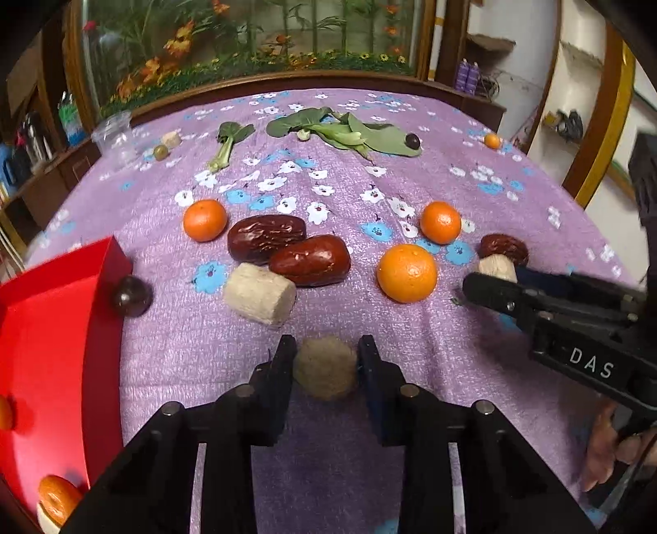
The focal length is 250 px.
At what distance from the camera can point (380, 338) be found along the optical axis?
0.434 ft

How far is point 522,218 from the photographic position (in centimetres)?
21.3

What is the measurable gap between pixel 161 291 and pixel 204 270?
35mm

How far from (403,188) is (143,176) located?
0.317m

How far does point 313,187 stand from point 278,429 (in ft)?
0.633

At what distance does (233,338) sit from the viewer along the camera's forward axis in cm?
13.0

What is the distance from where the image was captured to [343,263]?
14.0 centimetres

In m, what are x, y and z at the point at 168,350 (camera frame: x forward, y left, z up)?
(0.121, 0.093, -0.043)

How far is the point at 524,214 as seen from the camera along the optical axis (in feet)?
0.719

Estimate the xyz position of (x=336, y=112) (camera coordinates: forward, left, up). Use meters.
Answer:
(0.376, -0.017, 0.288)

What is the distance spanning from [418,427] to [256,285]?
9.4 cm

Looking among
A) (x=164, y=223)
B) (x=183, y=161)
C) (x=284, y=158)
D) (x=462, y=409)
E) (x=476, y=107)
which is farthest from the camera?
(x=476, y=107)

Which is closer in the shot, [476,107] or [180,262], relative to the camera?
[180,262]

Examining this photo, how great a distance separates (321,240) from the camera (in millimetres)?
139

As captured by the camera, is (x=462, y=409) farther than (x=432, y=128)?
No

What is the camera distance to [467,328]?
13.5 centimetres

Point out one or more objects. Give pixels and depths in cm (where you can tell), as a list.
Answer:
- round chunk (325, 368): 10.4 cm
- cut chunk (260, 294): 11.9 cm
- tray (49, 329)
- orange (204, 220): 16.0 cm
- plum (132, 296): 12.4 cm

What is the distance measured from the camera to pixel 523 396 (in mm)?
104
